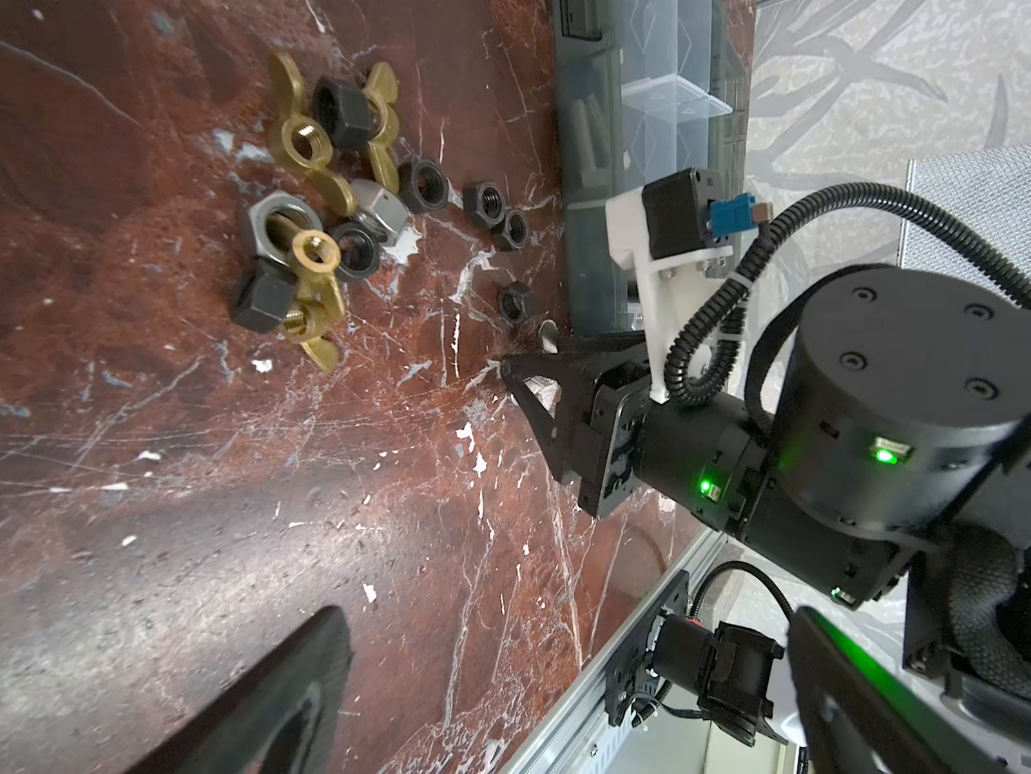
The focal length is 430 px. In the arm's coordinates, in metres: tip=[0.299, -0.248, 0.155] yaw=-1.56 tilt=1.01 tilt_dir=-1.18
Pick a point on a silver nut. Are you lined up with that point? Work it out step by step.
Silver nut: pixel (383, 213)
Spot straight below the gripper: (280, 488)
Offset right in the image ≈ 0.036 m
Offset up in the image ≈ 0.102 m
Image right, in the arm's axes = (cos(yaw), sin(yaw)) = (cos(-1.56), sin(-1.56)) = (0.011, -1.000)
Image up, in the arm's axes = (-sin(yaw), cos(yaw)) = (1.000, 0.011)
Move = offset right × image right + offset up × image up = 0.036 × (0.011, -1.000) + 0.102 × (1.000, 0.011) = (0.102, -0.035) m
Target = tip + move = (0.299, -0.248) + (0.102, -0.035) = (0.401, -0.283) m
Distance to move = √(0.102² + (-0.035)²) = 0.108 m
Lined up (within 0.02 m)? 0.108 ≥ 0.02, so no
